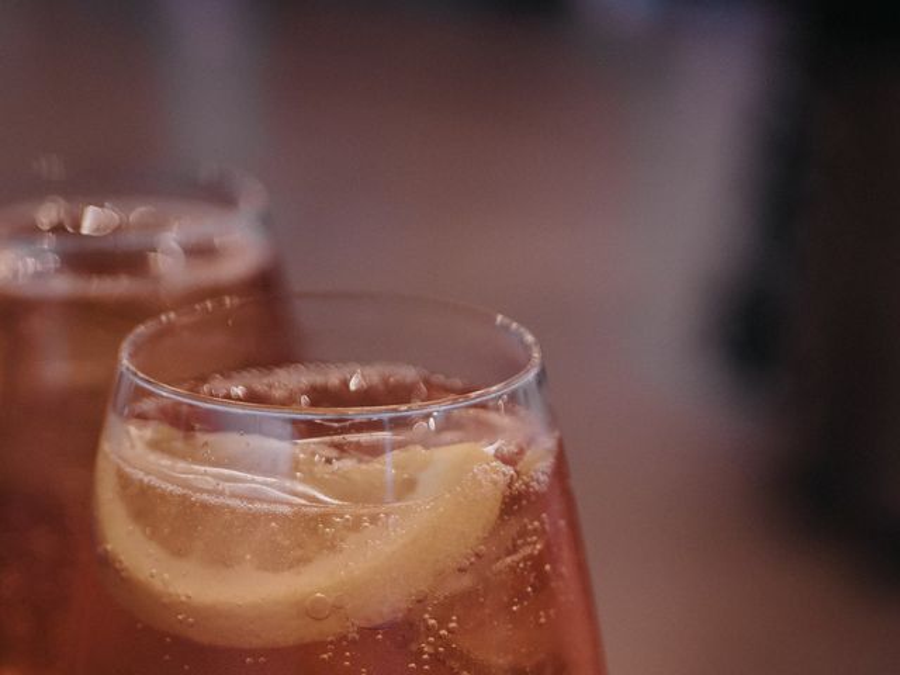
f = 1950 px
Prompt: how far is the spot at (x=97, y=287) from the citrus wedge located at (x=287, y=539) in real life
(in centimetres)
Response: approximately 12.7 cm

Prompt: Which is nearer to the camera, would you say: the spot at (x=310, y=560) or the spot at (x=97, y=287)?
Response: the spot at (x=310, y=560)

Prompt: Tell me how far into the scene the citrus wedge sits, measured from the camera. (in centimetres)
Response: approximately 28.8 cm

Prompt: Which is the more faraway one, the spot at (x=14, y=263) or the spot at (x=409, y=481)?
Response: the spot at (x=14, y=263)

